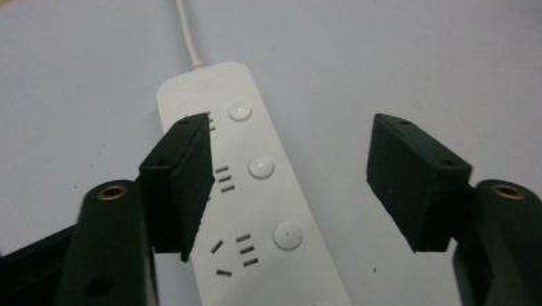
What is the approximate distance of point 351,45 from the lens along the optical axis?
0.267 meters

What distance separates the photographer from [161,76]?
0.847ft

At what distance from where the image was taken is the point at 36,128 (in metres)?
0.239

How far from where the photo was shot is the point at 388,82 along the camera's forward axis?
0.804 ft

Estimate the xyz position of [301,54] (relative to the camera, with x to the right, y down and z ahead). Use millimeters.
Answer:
(27, -87, 264)

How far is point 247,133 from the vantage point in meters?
0.190

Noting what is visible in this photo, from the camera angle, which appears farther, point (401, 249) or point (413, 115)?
point (413, 115)

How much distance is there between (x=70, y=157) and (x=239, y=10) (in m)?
0.201

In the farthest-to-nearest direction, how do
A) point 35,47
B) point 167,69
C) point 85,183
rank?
point 35,47 → point 167,69 → point 85,183

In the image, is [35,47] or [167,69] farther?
[35,47]

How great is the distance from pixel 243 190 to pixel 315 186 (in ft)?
0.186

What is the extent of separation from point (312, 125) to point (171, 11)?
193mm

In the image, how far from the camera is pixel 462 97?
234 mm

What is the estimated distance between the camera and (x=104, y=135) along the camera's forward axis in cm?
23.2

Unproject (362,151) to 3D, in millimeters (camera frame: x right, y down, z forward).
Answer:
(66, -1, 216)

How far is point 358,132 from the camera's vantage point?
0.735 ft

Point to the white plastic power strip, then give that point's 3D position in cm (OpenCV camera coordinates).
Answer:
(254, 212), at (-0.9, 3.3, 16.6)

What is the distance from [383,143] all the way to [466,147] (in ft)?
0.508
